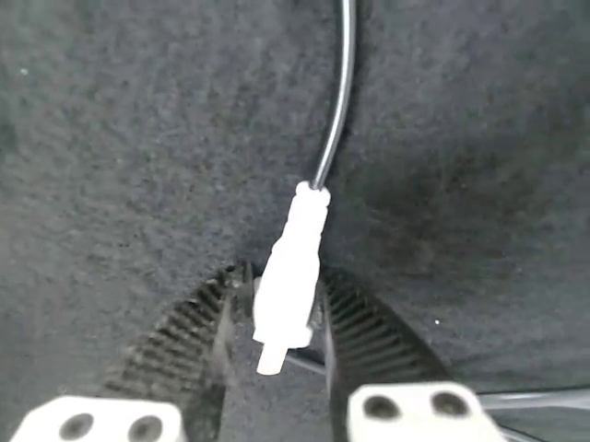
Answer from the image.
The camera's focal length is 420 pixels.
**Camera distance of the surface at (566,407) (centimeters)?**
It's about 14.4 centimeters away.

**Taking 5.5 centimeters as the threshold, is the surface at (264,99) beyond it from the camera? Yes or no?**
Yes

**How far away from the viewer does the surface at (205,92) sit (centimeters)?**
It's 8.9 centimeters away.

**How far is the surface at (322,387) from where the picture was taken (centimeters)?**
About 14.4 centimeters from the camera.

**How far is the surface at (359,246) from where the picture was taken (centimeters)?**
I'd say 11.0 centimeters.

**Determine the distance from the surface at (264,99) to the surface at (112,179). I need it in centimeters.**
Estimated: 4.3 centimeters.

